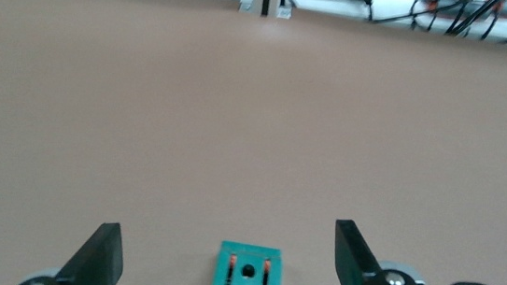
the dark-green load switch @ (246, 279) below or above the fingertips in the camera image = below
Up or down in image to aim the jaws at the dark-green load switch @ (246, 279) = down
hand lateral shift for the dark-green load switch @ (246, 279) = right by 0.7cm
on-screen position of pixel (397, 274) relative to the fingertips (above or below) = below
